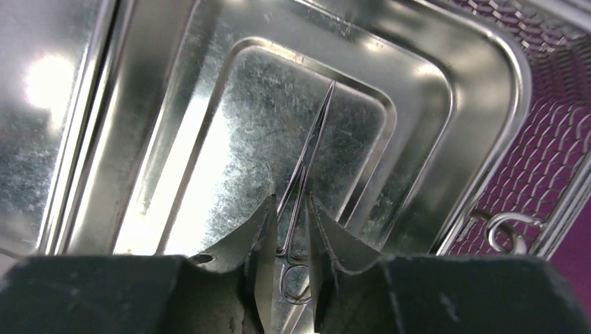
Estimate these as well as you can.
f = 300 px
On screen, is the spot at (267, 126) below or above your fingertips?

above

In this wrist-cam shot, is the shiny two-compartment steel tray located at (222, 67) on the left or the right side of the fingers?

left

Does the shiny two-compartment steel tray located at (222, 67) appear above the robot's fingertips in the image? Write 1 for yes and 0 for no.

1

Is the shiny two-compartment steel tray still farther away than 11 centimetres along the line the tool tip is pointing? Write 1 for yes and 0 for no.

0

